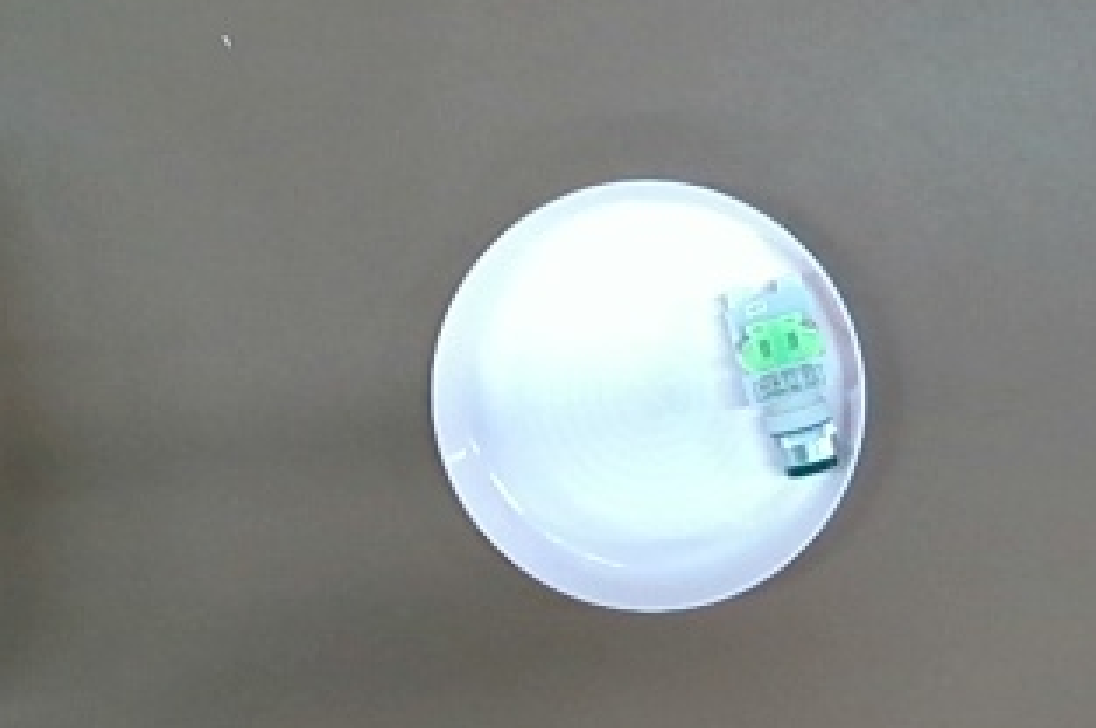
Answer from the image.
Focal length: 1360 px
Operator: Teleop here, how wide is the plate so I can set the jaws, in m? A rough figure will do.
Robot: 0.18
